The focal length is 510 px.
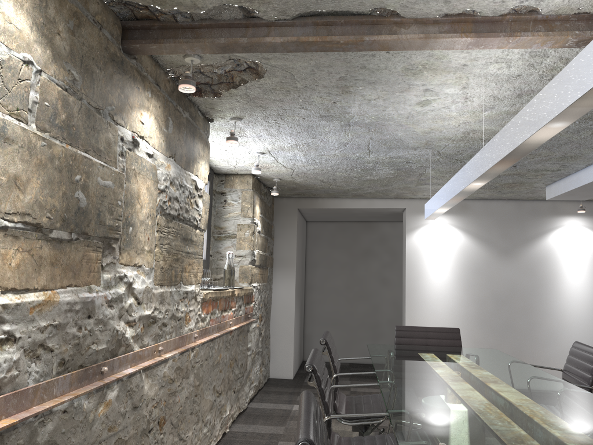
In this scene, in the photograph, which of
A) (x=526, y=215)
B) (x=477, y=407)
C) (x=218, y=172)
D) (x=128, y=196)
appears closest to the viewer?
(x=477, y=407)

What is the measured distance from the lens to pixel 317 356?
2271mm

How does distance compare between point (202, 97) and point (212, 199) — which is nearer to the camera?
point (202, 97)

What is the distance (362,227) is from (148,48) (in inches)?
224

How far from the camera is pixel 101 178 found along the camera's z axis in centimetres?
185

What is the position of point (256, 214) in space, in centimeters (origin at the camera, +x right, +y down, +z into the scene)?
(-39, -8, 504)

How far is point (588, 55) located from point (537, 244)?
5.15m

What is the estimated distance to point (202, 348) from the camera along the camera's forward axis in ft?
10.3

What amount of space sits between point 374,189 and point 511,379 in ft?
10.8

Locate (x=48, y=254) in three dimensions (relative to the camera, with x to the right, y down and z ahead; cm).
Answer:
(-74, 9, 154)

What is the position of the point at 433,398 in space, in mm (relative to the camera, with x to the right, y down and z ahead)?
(541, 695, 2030)

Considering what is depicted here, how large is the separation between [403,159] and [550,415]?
2627mm

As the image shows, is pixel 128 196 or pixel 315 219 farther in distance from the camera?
pixel 315 219

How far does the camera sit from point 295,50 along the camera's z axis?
2.03m

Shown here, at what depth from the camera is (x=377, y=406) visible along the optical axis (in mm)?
2959

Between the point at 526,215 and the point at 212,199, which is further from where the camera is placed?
the point at 526,215

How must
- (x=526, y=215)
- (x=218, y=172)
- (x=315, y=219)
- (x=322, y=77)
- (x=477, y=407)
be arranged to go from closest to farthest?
1. (x=477, y=407)
2. (x=322, y=77)
3. (x=218, y=172)
4. (x=526, y=215)
5. (x=315, y=219)

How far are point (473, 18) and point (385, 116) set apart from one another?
1.18 meters

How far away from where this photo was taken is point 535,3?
5.94ft

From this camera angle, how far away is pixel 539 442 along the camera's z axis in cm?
149

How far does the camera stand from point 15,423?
4.23ft

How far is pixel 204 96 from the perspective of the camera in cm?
285

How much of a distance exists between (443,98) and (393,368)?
146cm
